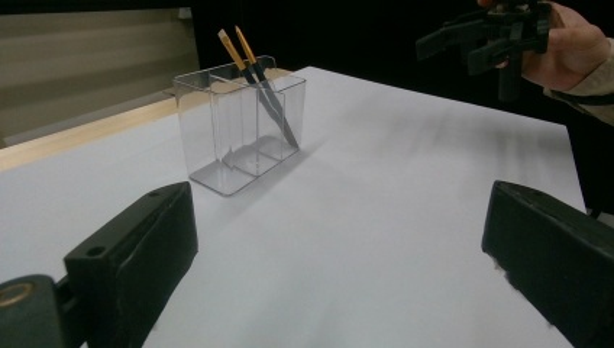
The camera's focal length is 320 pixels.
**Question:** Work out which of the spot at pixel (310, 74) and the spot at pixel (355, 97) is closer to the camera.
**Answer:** The spot at pixel (355, 97) is nearer the lens.

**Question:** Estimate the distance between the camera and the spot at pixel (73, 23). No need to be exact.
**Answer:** Roughly 122 cm.

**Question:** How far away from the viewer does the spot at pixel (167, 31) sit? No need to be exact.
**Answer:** Estimated at 157 cm.

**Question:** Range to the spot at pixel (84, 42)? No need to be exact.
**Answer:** Approximately 128 cm.

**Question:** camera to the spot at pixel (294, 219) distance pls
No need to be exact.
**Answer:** Approximately 28 cm.

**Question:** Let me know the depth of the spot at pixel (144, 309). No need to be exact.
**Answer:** Roughly 6 cm from the viewpoint.

